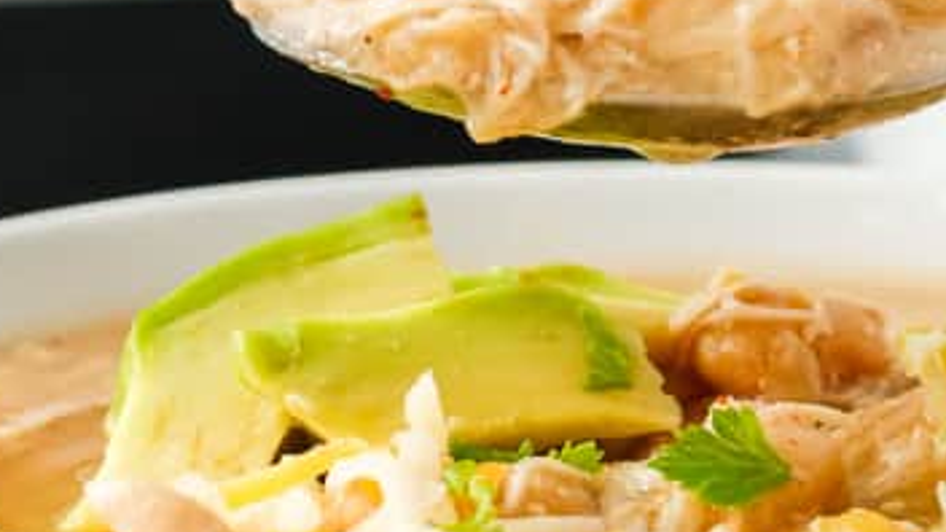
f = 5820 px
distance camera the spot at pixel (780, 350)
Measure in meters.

Around 0.530 m.

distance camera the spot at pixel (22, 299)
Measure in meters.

Around 0.558 m.

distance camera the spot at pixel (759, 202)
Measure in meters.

Around 0.580 m.

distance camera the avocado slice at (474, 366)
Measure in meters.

Around 0.521 m.

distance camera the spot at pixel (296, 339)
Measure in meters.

Around 0.515 m.

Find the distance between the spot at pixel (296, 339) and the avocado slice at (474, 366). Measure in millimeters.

Estimated: 17 mm.

